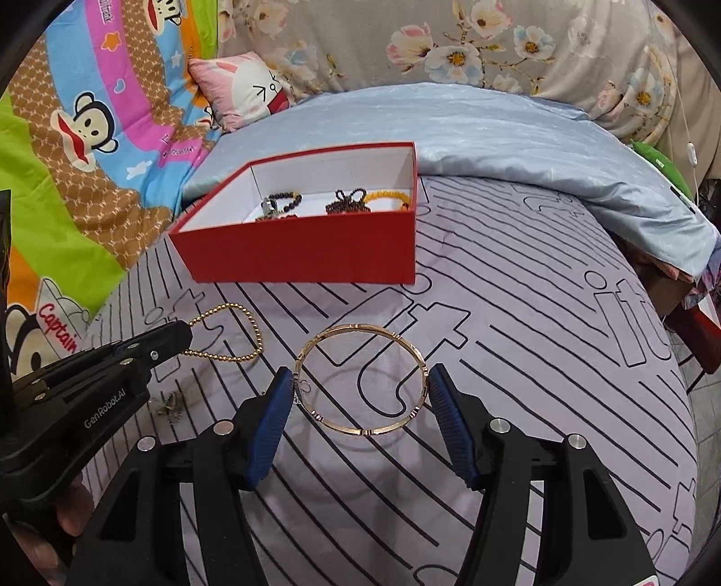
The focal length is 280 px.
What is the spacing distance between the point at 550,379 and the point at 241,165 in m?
0.521

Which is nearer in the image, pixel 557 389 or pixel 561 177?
pixel 557 389

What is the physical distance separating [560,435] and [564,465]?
99 mm

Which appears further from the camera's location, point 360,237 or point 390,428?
point 360,237

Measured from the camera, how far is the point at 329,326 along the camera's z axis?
0.667 ft

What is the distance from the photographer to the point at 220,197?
0.300 m

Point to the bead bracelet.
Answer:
[234, 334]

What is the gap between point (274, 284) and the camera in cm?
24.6

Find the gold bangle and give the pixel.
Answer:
(360, 379)

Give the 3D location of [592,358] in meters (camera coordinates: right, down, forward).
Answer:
(0.167, 0.045, 0.146)

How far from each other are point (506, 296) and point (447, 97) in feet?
2.857

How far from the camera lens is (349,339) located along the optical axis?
7.64 inches

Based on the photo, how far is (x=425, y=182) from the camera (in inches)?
13.83

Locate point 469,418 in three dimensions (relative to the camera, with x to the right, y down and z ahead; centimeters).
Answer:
(3.5, 4.0, 7.9)

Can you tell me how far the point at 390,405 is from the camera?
158 mm

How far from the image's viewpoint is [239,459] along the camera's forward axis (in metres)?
0.063

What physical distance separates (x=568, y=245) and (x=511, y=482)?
27.4 cm

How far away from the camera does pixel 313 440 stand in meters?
0.148

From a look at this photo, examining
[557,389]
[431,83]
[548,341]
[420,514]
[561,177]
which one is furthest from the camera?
[431,83]
